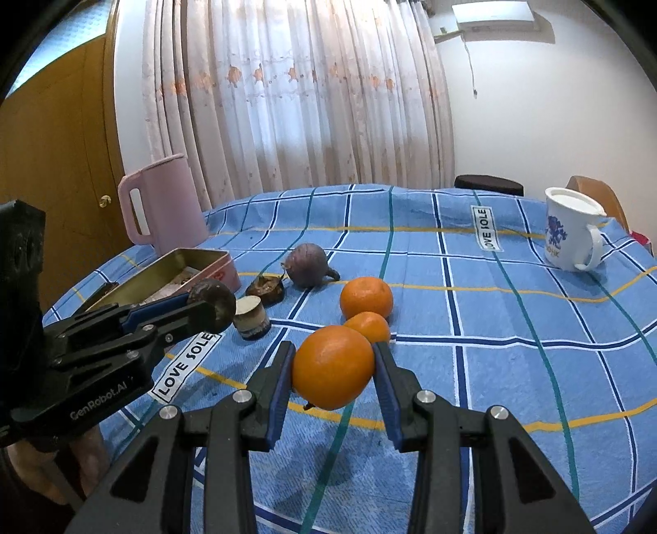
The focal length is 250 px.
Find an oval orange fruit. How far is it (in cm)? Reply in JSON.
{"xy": [334, 362], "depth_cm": 9.7}
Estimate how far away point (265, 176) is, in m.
1.172
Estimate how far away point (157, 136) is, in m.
0.731
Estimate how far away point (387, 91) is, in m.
1.391
